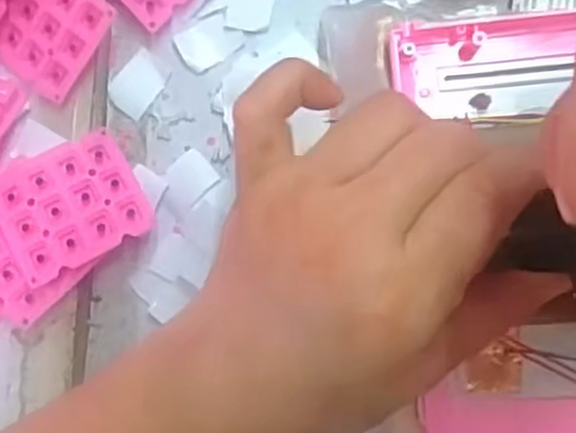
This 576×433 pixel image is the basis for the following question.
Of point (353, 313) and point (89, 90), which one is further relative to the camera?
point (89, 90)

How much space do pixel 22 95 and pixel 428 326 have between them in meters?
0.211

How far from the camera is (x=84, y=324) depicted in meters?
0.323

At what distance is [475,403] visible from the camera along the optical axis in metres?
0.283

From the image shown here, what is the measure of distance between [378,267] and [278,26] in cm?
15.9

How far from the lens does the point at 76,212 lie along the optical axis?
0.299m

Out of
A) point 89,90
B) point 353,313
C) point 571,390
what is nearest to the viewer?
point 353,313

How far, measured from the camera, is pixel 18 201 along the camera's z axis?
0.298m

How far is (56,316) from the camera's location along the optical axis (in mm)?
316

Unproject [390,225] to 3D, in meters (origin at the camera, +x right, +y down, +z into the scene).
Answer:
(0.028, 0.002, 0.204)

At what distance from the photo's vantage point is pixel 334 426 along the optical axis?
0.730ft

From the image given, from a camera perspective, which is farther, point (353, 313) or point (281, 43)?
point (281, 43)

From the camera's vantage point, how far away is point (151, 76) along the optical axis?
0.325m

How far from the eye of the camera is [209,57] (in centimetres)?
32.4

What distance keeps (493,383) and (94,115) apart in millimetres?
198

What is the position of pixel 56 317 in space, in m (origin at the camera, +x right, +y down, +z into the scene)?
(-0.102, 0.044, 0.316)

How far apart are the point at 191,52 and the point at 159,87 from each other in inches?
0.85

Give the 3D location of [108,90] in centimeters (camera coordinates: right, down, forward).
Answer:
(-8.3, -5.8, 32.7)

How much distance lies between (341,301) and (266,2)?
0.564 feet

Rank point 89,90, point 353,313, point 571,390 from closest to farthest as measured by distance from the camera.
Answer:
point 353,313, point 571,390, point 89,90

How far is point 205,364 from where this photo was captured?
0.228m

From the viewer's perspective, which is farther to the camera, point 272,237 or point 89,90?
point 89,90

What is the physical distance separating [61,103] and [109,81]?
1.07 inches
